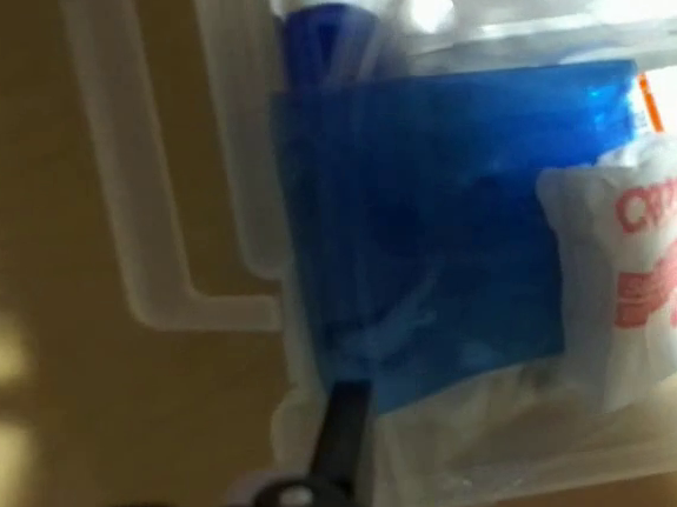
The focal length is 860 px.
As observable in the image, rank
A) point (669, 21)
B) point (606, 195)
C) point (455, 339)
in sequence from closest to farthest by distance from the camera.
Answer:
point (606, 195) → point (455, 339) → point (669, 21)

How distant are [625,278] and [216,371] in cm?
13.7

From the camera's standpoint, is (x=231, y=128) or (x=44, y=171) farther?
(x=44, y=171)

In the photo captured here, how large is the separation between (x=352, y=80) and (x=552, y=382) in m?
0.108

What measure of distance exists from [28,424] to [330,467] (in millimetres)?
189

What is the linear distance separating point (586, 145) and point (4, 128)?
174mm

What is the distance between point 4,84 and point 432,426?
0.162m

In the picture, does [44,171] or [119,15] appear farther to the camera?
[44,171]

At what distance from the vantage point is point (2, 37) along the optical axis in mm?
271

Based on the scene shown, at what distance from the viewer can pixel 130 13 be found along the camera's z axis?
0.236 metres

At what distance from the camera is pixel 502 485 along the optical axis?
0.754 ft

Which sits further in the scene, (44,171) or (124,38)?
(44,171)

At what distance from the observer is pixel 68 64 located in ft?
0.893

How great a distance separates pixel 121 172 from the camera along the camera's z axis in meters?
0.241

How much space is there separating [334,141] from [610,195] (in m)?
0.072

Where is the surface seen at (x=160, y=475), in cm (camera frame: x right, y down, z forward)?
(-5.8, 7.4, 28.9)

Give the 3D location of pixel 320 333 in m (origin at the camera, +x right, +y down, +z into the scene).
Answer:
(-0.004, 0.021, 0.225)

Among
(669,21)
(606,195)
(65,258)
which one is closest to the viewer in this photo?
(606,195)

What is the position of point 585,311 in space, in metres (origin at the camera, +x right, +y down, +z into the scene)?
(0.069, 0.016, 0.235)

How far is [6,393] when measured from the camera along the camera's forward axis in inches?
11.20

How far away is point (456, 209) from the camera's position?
0.238 meters

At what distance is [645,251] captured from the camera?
0.214m

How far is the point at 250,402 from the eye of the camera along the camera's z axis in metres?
0.287
